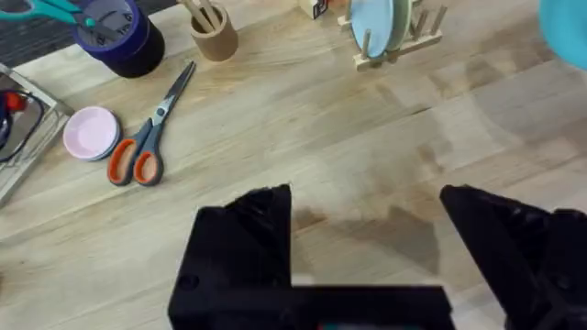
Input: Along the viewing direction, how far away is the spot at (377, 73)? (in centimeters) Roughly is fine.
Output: About 48 cm from the camera.
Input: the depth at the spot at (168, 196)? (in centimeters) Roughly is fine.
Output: Its depth is about 46 cm.
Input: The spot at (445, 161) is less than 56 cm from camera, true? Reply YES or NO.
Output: YES
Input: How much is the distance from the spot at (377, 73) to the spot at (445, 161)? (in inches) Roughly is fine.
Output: About 6 in, straight-line.
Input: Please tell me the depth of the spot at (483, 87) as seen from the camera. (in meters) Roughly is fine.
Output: 0.46 m, roughly.
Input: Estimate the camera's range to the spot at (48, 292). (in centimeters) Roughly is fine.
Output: Roughly 45 cm from the viewpoint.
